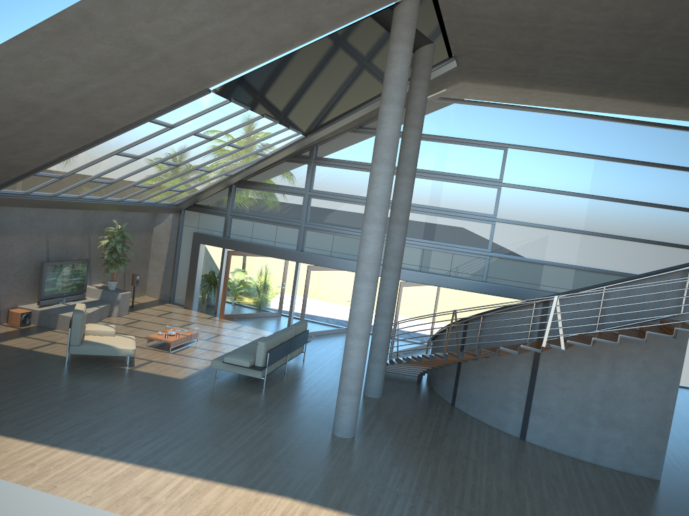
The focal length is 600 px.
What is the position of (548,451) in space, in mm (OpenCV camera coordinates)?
(3506, 3332, 10243)

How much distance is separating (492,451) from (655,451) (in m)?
2.60

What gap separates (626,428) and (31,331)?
11.9m

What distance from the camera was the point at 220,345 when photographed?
14051mm

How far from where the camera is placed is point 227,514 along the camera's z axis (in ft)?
22.4

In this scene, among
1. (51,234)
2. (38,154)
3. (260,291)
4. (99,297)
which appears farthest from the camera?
(260,291)

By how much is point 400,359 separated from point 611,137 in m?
7.93

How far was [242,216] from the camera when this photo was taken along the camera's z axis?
1696 cm

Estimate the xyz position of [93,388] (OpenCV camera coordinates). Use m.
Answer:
(-4.27, 2.22, 10.17)

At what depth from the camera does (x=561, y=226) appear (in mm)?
14820

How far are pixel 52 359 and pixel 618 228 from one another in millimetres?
13042

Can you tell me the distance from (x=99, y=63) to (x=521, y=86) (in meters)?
10.1

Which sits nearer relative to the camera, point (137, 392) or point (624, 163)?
point (137, 392)

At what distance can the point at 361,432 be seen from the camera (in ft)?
32.5

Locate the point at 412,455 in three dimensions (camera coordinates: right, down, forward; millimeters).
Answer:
(1060, 3065, 9261)

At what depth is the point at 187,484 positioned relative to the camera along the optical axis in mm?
7384

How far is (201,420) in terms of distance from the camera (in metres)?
9.44

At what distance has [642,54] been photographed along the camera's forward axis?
10708mm

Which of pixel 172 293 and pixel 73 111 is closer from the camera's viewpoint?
pixel 73 111

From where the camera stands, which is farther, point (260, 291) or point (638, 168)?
point (260, 291)

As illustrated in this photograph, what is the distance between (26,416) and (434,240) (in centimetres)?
1003

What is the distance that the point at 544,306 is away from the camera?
10.4 metres

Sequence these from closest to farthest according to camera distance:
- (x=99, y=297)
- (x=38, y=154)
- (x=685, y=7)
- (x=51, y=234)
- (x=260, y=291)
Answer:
(x=685, y=7), (x=38, y=154), (x=51, y=234), (x=99, y=297), (x=260, y=291)
